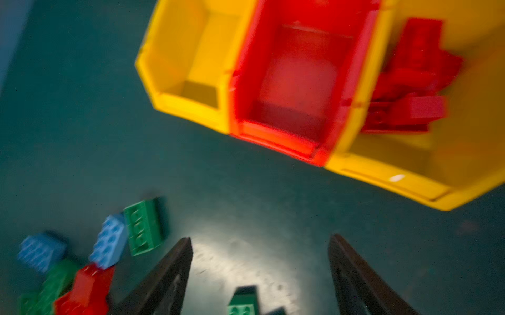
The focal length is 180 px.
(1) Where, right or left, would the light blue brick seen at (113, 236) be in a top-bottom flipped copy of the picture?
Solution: left
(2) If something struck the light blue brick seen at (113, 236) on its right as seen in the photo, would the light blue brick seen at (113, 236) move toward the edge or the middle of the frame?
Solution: the edge
